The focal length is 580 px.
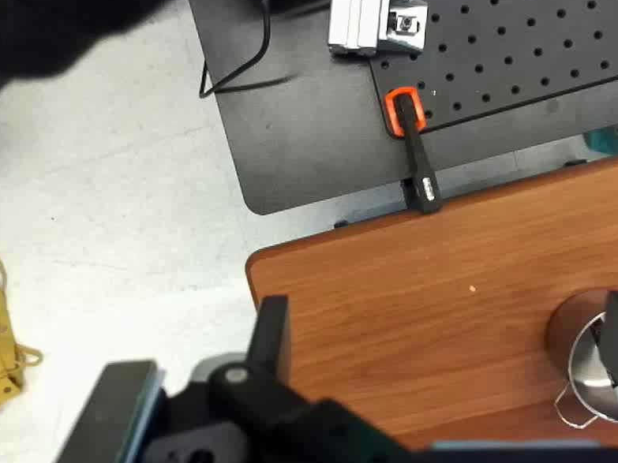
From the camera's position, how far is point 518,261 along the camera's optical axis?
1.655 ft

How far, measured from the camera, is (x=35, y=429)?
145.2cm

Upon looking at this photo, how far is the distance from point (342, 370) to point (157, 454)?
0.442 m

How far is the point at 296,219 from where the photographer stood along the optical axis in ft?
4.420

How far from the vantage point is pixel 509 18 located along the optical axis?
490 millimetres

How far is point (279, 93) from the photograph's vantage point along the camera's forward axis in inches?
20.94

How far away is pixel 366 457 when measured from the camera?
0.274 ft

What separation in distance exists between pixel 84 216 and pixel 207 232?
0.947 feet

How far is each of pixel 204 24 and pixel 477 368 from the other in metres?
0.395

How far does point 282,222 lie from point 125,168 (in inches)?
14.96

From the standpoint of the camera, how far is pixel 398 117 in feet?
1.646

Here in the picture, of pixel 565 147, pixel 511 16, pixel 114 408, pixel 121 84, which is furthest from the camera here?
pixel 121 84

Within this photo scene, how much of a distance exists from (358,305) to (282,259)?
0.081 meters

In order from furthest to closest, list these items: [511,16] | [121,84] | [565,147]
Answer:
1. [121,84]
2. [565,147]
3. [511,16]

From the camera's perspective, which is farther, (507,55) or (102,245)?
(102,245)

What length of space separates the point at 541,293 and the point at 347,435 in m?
0.463

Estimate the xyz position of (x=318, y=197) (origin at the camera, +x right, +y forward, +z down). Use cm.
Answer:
(0.9, 54.4, -3.2)

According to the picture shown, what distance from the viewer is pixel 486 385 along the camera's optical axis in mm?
517

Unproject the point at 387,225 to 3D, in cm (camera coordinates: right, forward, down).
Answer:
(7.1, 51.7, -0.6)

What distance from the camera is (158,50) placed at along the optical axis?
1333 millimetres

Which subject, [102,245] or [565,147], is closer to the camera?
[565,147]

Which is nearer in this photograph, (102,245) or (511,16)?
(511,16)

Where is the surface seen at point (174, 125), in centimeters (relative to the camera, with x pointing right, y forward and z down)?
(-30.2, 134.6, -24.1)
